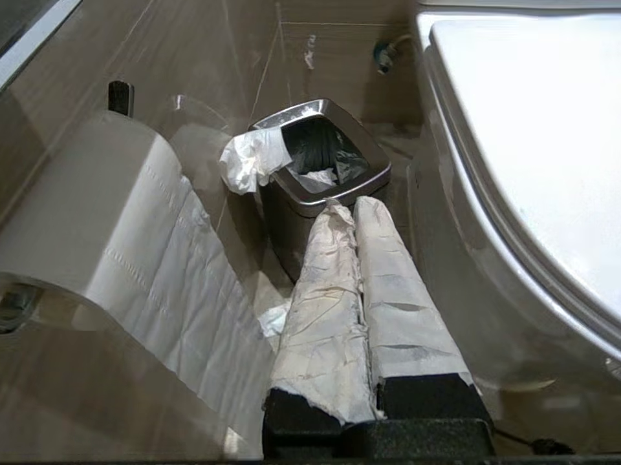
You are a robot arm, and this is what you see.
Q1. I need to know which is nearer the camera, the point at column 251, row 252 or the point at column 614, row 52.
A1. point at column 614, row 52

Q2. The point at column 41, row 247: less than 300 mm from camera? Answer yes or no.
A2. yes

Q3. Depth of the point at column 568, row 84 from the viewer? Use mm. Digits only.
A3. 493

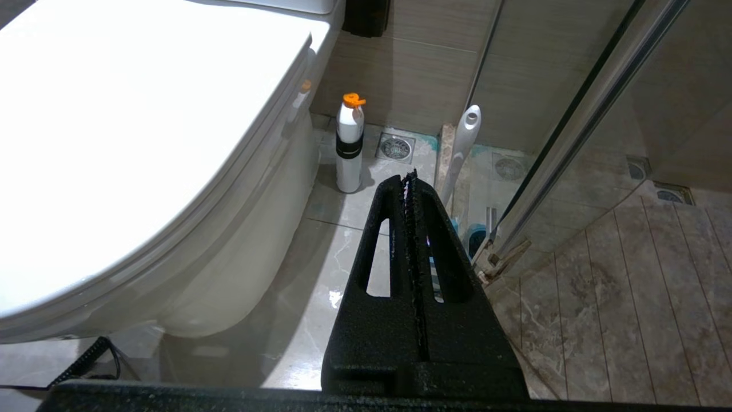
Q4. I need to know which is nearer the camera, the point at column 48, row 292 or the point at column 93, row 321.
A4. point at column 48, row 292

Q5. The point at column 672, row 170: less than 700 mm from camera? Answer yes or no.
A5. no

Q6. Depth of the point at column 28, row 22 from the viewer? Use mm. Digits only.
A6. 519

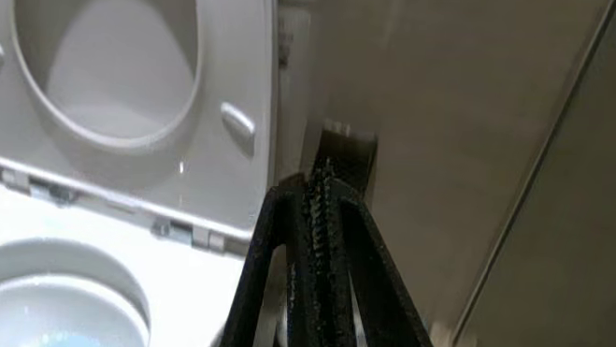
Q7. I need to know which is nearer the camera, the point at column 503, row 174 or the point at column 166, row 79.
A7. point at column 166, row 79

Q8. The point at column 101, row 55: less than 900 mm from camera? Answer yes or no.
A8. yes

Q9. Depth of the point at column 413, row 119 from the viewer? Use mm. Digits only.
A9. 931

